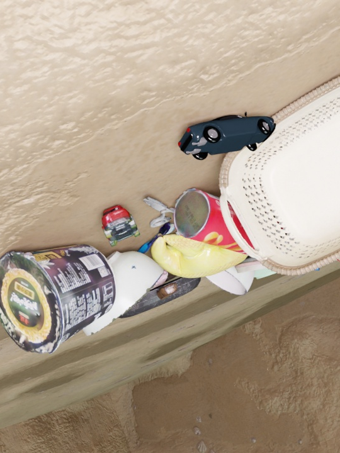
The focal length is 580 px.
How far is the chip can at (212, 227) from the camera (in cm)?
86.2
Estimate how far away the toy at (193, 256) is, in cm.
97.7
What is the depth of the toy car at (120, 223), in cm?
75.1
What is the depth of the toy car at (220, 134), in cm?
62.7
